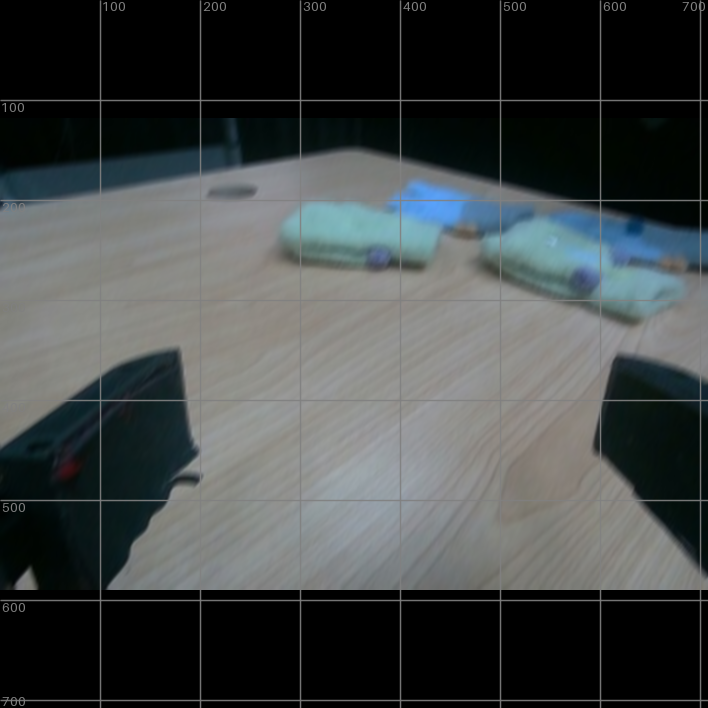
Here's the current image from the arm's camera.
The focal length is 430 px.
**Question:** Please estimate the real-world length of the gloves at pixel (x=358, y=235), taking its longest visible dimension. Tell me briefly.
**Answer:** Approximately 10.6 centimeters.

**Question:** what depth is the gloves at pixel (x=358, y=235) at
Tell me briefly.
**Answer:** Depth: 29.3 centimeters.

